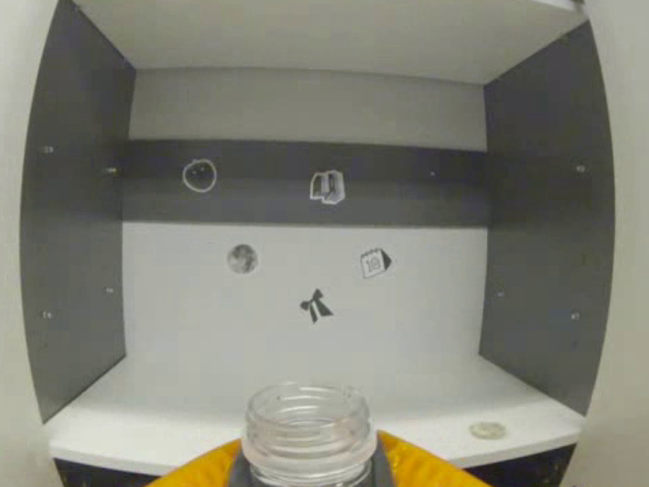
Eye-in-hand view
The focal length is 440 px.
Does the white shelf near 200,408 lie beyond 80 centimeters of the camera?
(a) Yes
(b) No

b

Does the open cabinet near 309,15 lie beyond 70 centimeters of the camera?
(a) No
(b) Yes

a

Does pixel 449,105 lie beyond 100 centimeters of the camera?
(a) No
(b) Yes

a

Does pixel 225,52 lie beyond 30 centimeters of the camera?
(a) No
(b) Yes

b

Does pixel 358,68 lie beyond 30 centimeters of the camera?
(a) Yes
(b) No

a

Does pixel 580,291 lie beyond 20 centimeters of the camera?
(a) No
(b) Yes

b

